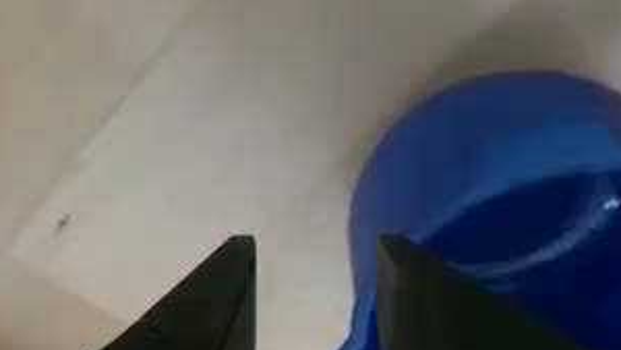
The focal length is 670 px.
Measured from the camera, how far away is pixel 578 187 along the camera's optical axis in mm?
178

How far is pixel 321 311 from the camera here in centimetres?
21.0

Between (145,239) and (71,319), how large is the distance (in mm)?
39

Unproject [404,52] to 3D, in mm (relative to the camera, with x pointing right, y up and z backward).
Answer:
(23, 30, -166)

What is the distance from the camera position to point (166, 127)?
16.9 centimetres

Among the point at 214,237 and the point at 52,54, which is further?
the point at 214,237

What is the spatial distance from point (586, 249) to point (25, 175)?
0.484ft

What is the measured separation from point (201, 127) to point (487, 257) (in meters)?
0.085

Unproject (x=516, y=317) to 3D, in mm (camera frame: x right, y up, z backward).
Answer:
(23, -16, -78)

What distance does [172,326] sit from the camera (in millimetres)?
73

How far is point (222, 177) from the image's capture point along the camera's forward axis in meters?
0.179

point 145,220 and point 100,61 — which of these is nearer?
point 100,61

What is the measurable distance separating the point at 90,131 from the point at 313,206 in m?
0.064

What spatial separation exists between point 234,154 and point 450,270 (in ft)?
0.305

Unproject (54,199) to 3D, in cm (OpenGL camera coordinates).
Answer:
(-6.9, -0.7, -17.7)

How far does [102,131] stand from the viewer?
0.548 feet

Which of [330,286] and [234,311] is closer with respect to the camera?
[234,311]

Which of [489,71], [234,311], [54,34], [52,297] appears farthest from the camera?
[52,297]

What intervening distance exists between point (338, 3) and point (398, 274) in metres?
0.084

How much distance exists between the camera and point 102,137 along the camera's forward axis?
0.168 metres

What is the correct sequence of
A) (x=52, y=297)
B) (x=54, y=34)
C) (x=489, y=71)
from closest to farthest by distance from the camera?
(x=54, y=34)
(x=489, y=71)
(x=52, y=297)

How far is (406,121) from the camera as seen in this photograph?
17.2cm

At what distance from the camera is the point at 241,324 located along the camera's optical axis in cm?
8.0
